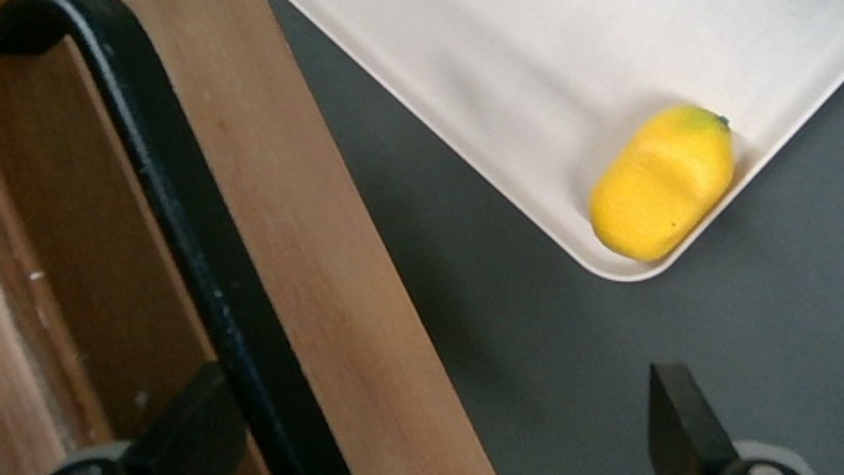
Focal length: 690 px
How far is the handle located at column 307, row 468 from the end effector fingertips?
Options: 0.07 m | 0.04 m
0.04 m
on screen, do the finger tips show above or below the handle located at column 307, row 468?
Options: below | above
above
